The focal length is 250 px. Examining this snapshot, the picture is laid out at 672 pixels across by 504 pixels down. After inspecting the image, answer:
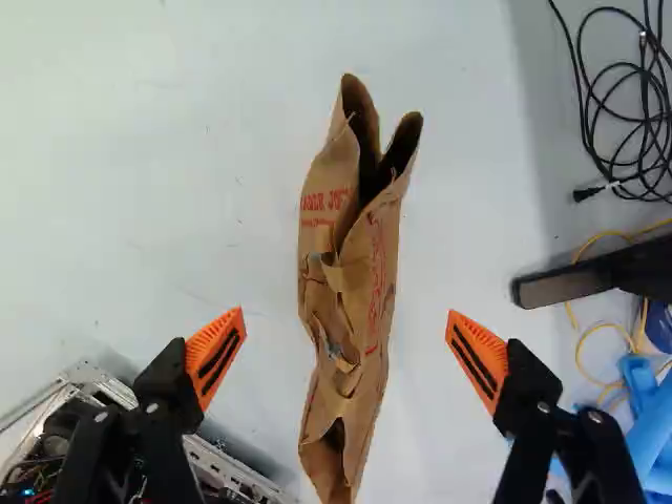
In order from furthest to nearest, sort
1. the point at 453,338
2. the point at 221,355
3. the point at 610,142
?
the point at 610,142, the point at 453,338, the point at 221,355

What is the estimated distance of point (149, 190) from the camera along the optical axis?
1.547 ft

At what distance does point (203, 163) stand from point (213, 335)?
1.447 feet

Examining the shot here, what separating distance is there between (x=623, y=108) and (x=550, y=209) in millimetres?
257

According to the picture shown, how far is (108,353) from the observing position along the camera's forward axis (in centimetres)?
52.8

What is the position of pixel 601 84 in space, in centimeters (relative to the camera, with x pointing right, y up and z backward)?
(52.2, 36.6, -48.6)

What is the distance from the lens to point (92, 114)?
438 mm

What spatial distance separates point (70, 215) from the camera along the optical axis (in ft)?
1.54

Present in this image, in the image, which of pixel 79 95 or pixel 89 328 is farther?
pixel 89 328

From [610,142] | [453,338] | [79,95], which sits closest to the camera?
[453,338]

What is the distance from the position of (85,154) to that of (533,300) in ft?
3.08

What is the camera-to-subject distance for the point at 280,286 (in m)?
0.52

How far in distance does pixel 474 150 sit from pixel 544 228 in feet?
0.77

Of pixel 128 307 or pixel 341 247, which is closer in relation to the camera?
pixel 341 247

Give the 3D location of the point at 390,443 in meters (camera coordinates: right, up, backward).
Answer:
(0.110, -0.449, -0.620)

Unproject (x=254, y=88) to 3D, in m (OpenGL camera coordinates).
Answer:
(-0.165, 0.316, -0.449)

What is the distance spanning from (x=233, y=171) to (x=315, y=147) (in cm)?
16.2

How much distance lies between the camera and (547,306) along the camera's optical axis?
578 millimetres

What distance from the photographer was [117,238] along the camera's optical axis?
0.48 m

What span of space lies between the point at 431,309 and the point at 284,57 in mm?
571

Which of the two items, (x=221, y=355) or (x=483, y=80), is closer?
(x=221, y=355)

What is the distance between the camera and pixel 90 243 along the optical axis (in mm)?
482

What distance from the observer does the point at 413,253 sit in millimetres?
529
